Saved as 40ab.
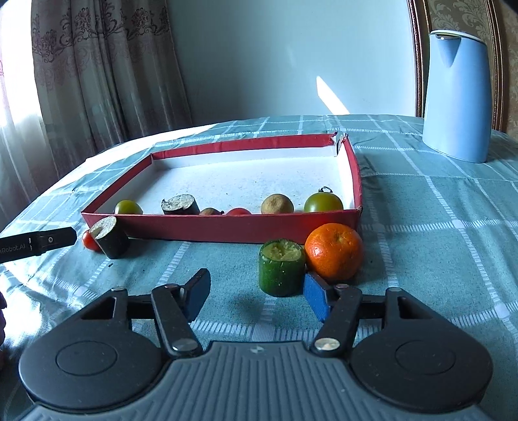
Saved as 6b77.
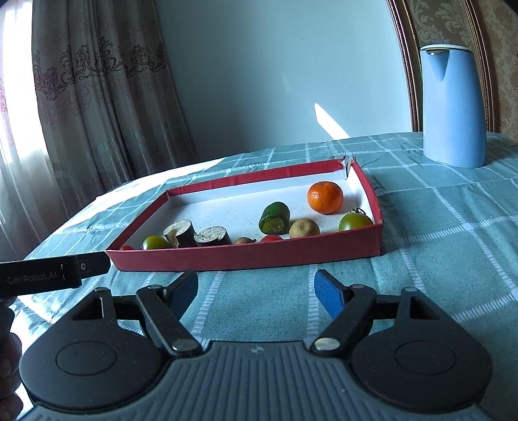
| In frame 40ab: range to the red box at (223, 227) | 20.1cm |
